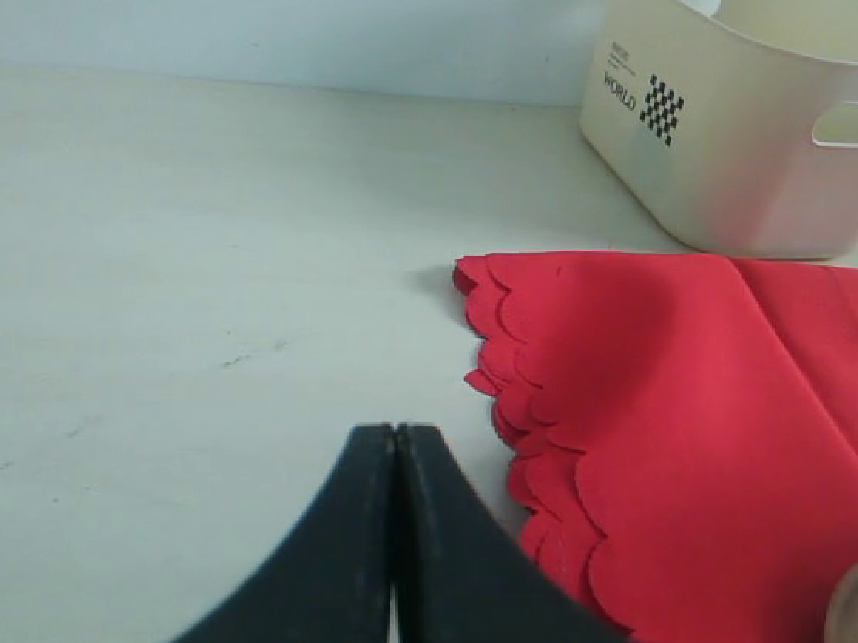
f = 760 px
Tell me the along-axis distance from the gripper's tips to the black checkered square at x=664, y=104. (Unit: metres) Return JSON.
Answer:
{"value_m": 0.41}
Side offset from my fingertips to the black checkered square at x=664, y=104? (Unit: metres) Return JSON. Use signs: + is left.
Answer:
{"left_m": -0.18}
